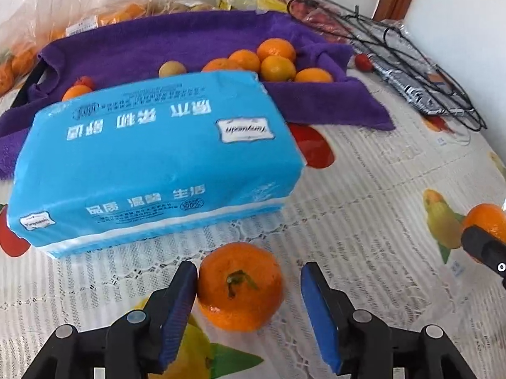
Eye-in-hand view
The breadth of the small orange @ x=241, y=288 is about 38 mm.
When the tissue pack and the purple towel are compared by distance to the camera, the closer is the tissue pack.
